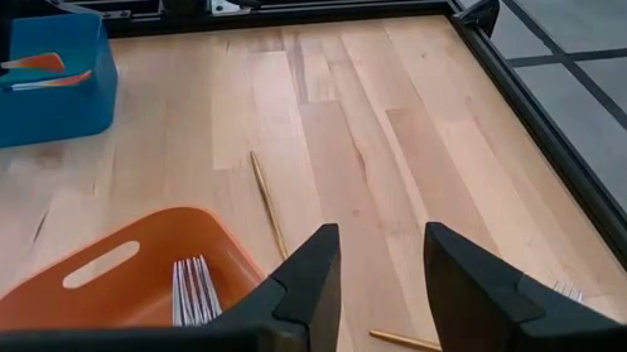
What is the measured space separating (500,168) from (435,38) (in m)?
0.239

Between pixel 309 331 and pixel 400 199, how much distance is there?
328 mm

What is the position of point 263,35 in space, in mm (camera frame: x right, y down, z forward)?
(-67, -187, 558)

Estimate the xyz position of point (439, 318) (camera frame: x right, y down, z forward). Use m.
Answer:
(0.029, 0.032, 0.091)

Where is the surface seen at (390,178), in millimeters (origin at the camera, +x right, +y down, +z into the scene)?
(75, 2, 395)

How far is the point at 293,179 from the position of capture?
1.297 ft

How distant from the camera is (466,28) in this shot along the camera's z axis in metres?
0.556

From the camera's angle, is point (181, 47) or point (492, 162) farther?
point (181, 47)

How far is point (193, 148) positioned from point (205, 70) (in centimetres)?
13.2

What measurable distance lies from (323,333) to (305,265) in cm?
1.3

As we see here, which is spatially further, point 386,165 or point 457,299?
point 386,165

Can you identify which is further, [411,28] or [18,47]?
[411,28]

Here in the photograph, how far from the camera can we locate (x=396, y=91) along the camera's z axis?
19.03 inches

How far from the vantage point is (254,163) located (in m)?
0.407

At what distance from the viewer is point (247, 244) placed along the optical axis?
0.350 meters

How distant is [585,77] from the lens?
6.375 ft

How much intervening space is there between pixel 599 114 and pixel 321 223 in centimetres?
191.5

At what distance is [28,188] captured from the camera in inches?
15.30

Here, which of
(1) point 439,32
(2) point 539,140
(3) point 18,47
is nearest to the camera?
(2) point 539,140

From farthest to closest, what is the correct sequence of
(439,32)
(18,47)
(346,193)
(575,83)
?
(575,83), (439,32), (18,47), (346,193)

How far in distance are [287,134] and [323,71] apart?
0.392 ft

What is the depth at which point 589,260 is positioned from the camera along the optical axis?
0.337m

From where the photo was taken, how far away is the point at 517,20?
230.2 centimetres
